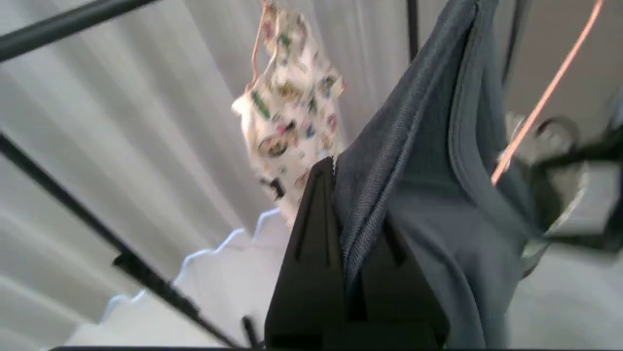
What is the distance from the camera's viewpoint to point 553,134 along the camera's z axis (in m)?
0.87

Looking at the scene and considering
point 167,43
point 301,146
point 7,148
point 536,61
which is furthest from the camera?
point 536,61

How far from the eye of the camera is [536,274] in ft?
3.43

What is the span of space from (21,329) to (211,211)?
31.89 inches

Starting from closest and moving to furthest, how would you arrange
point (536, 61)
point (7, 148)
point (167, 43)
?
1. point (7, 148)
2. point (167, 43)
3. point (536, 61)

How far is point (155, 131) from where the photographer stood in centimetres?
109.3

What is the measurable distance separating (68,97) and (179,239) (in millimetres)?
710

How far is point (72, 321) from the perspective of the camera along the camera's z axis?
1302mm

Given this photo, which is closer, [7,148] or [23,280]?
[7,148]

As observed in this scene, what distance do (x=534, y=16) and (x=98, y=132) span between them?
1729 mm

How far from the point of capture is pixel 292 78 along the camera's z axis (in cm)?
51.9

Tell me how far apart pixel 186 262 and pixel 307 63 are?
1.20 m

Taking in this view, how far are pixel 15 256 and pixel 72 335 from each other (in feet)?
1.55

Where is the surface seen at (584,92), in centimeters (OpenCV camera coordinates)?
(110.7, -35.7, 125.2)

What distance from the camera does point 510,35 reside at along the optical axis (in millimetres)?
1446

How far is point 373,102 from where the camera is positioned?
1.44 m

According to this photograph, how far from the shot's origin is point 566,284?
3.299ft

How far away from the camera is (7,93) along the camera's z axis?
85.3cm

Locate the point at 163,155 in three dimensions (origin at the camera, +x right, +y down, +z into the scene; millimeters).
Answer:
(-540, -90, 1151)

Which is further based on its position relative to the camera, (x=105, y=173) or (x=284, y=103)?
(x=105, y=173)

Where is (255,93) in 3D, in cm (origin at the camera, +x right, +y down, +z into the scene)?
(-7.4, -11.9, 42.9)

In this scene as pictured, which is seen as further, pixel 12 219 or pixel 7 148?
pixel 12 219

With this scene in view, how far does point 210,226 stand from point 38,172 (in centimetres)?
101.1
